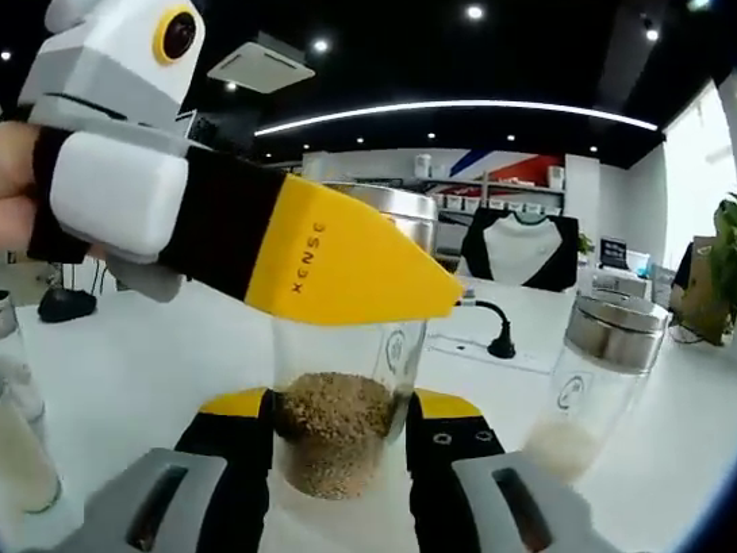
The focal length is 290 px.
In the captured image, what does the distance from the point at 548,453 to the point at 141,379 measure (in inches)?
11.51

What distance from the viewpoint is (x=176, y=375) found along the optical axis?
0.653 ft

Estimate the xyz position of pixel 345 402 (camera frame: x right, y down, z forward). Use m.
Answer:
(-0.006, 0.040, 0.084)

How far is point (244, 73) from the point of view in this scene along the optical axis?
2400mm

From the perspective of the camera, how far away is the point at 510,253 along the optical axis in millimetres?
953

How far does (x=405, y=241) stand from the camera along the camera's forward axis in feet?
0.180

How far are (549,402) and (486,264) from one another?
0.957 m

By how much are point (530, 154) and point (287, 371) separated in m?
5.502

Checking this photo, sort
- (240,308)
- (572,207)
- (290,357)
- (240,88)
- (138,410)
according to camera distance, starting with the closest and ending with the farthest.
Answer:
(290,357), (138,410), (240,308), (240,88), (572,207)

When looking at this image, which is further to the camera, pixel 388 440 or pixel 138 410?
pixel 138 410

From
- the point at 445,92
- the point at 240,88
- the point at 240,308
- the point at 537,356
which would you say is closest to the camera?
the point at 537,356

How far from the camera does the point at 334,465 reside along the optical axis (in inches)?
3.46

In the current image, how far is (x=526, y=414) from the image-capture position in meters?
0.200

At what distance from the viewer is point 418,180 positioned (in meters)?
4.961

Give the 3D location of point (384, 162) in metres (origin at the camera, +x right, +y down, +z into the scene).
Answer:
(0.348, -2.201, 5.269)

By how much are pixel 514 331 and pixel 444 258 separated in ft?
12.736

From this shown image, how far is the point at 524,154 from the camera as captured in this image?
426.4 centimetres

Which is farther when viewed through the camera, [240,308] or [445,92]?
[445,92]

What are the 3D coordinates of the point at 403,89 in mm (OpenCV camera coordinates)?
(569, -2641, 3446)

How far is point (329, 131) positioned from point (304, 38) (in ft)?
9.560

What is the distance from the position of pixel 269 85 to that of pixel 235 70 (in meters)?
0.532

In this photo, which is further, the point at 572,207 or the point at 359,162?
the point at 359,162

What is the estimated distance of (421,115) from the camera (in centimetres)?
436.2
